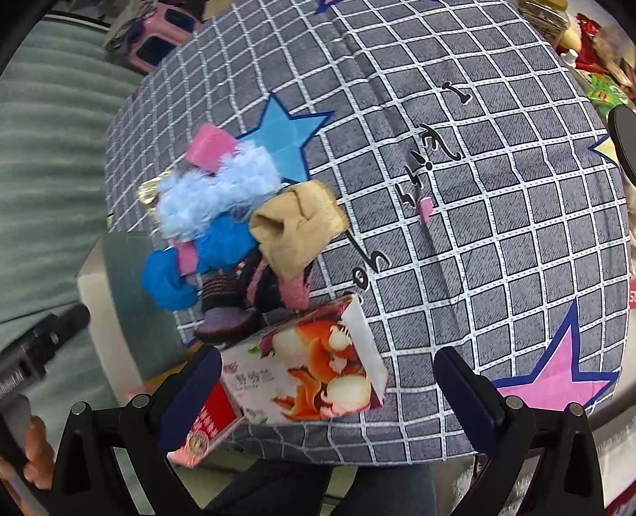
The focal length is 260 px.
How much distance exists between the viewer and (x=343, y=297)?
23.1 centimetres

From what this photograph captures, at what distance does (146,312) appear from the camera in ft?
0.989

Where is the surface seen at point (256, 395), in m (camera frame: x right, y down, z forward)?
(-0.060, 0.131, 0.215)

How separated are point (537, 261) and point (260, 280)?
0.257m

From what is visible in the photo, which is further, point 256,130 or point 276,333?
point 256,130

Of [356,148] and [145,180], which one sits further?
[145,180]

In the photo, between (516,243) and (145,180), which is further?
(145,180)

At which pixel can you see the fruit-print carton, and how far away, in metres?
(319, 367), 0.186 metres

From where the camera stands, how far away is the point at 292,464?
0.913 ft

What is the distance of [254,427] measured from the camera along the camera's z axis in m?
0.292

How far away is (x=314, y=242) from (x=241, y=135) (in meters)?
0.179

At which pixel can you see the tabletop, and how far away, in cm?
(510, 198), 17.5 cm

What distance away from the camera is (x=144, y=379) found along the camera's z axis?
0.255m

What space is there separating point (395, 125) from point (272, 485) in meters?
0.453

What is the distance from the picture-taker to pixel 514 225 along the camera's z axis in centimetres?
17.8

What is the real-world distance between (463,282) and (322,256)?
0.442 ft

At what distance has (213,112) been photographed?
28.5cm

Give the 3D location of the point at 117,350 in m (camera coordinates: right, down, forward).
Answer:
(-0.260, 0.113, 0.237)

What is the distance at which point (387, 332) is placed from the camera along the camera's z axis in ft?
0.750
